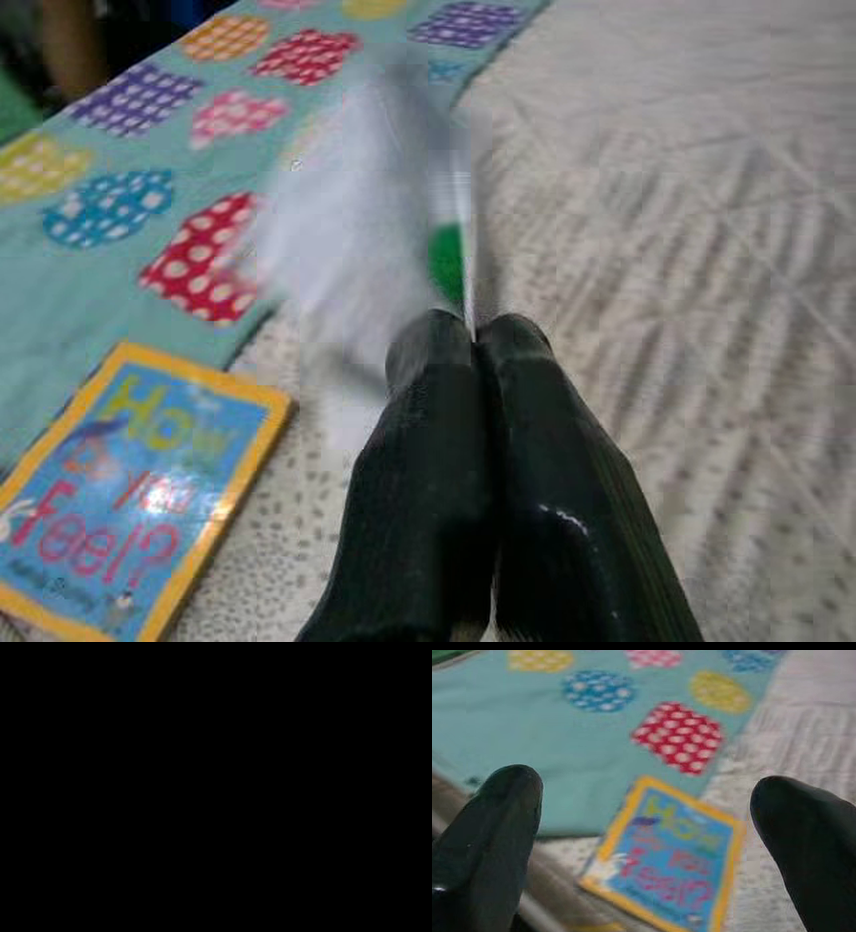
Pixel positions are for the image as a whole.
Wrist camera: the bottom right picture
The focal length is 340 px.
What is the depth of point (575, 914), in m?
0.399
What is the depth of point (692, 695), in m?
0.671
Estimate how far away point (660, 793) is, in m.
0.493
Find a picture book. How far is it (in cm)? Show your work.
Position in the image: (671, 859)
Endpoints: (610, 827), (730, 890)
Apparent span = √((730 − 610)² + (890 − 827)²) = 136 px
Real span ≈ 16.9 cm
Distance from the camera = focal length × real span ÷ apparent span = 340 × 16.9 ÷ 136 = 42.2 cm
